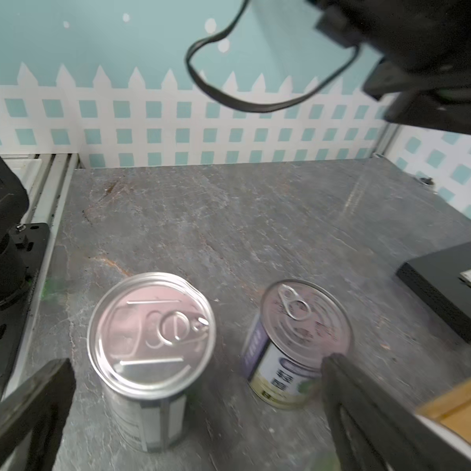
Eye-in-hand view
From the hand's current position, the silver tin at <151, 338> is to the left.
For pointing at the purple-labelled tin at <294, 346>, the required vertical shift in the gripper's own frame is down.
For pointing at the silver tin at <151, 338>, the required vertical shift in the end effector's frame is down.
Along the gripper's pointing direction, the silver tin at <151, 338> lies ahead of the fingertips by 51mm.
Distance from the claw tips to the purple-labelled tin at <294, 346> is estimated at 132mm.
